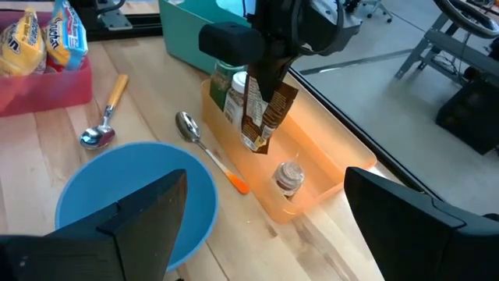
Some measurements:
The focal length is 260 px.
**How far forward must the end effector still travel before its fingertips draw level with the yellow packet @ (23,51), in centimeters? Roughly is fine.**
Looks like 25 cm.

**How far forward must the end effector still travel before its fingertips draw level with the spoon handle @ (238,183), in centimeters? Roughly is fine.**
Looks like 23 cm.

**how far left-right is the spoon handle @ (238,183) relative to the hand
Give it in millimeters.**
It's 26 mm to the left.

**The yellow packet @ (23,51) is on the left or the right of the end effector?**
From what I can see, left.

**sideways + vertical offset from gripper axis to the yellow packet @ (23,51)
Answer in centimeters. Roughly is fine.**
Move 30 cm to the left and 5 cm up.

